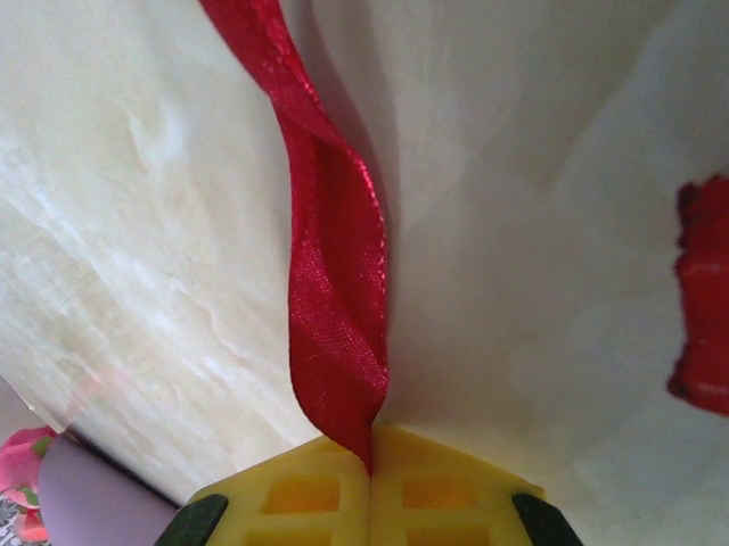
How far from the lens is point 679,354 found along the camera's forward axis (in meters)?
0.05

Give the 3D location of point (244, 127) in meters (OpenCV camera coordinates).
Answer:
(-0.016, -0.020, 0.060)

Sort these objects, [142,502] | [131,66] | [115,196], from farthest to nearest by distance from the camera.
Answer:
1. [142,502]
2. [115,196]
3. [131,66]

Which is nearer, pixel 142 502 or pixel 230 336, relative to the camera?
pixel 230 336

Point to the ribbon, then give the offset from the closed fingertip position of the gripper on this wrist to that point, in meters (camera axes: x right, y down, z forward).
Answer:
[336, 296], offset (-0.005, -0.033, -0.027)

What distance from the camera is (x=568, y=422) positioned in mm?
62

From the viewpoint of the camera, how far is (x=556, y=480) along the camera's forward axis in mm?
72

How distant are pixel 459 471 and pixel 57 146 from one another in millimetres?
97

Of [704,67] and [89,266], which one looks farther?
[89,266]

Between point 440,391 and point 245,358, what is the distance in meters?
0.05

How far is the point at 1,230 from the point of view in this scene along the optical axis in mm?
139

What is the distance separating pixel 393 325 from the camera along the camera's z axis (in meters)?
0.07

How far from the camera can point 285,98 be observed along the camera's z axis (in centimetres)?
5.2

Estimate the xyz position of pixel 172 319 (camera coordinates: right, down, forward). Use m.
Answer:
(-0.048, 0.010, 0.112)

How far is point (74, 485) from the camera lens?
297 millimetres

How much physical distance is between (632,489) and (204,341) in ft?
0.30

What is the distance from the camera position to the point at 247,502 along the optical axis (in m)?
0.06

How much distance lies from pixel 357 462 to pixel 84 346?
145 millimetres
